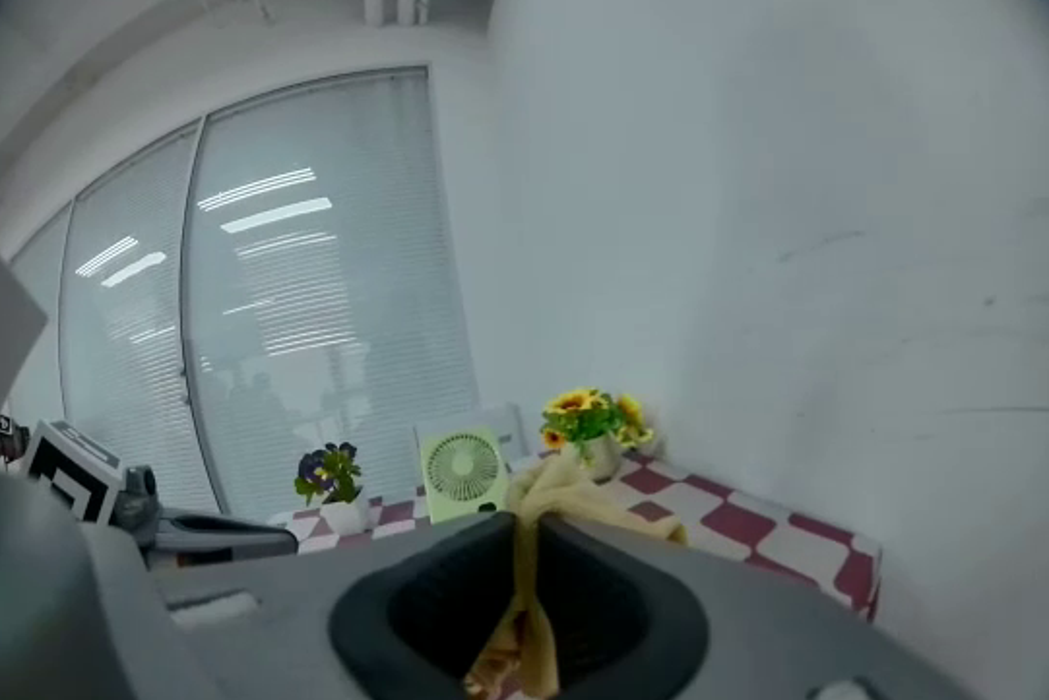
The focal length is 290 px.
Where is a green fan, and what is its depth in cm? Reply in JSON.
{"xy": [462, 468], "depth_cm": 44.8}
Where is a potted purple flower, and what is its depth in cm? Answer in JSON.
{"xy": [328, 472], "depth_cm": 39.7}
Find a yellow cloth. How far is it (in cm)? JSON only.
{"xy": [536, 499], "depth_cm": 11.2}
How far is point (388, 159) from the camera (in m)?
0.912
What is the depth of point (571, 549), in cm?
8.2
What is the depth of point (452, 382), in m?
1.009
